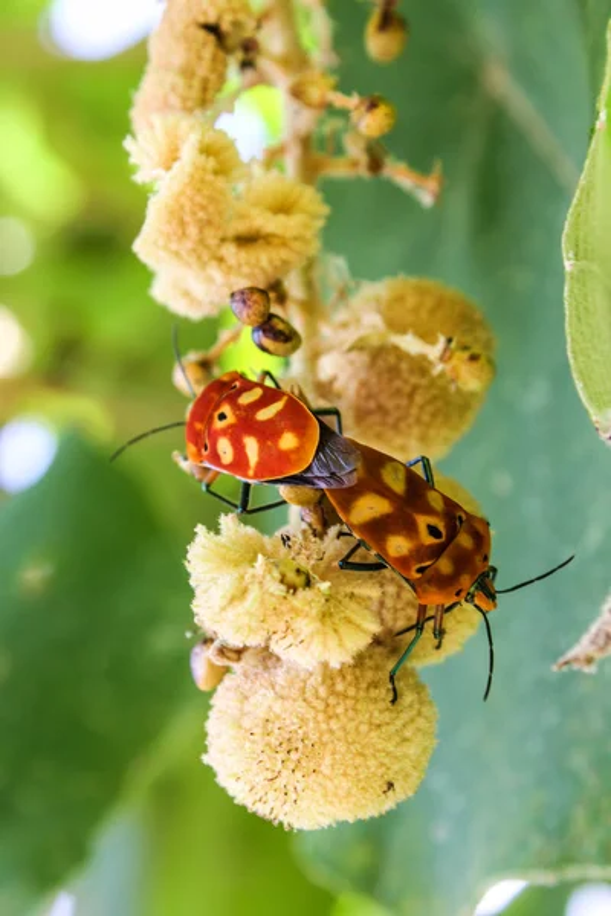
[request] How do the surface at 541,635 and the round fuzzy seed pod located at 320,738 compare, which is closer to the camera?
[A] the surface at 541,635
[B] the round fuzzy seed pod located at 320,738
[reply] [B]
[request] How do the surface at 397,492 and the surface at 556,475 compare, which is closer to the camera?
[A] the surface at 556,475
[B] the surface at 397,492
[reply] [B]
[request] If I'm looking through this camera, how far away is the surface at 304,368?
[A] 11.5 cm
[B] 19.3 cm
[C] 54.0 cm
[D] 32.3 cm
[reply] [B]
